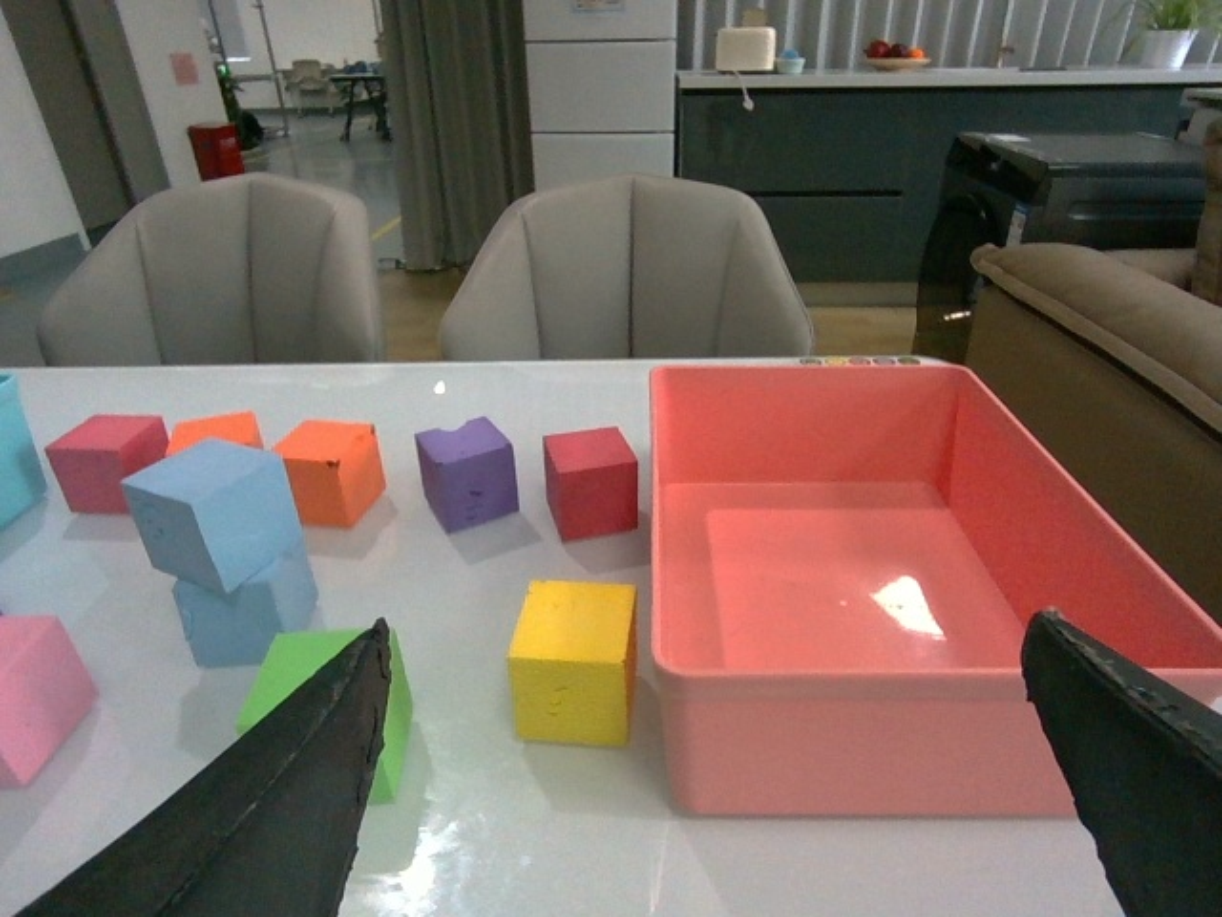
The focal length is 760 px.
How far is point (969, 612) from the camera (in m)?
0.49
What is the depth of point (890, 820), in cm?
36.3
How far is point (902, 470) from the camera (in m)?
0.62
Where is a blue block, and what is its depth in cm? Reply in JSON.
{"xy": [214, 511], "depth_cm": 40.9}
